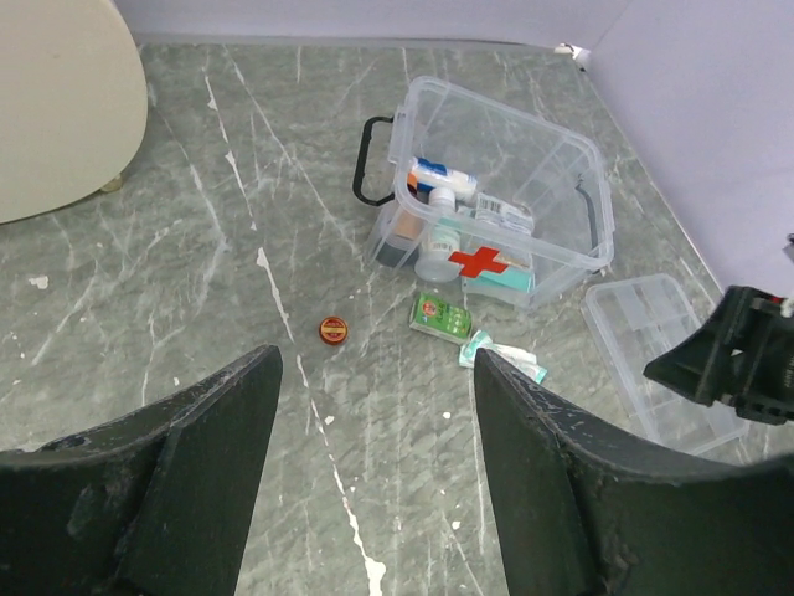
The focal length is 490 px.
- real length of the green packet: 6.5 cm
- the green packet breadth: 3.5 cm
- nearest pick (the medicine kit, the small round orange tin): the small round orange tin
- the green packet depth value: 47.8 cm
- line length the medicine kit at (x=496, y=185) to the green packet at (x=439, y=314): 20.5 cm
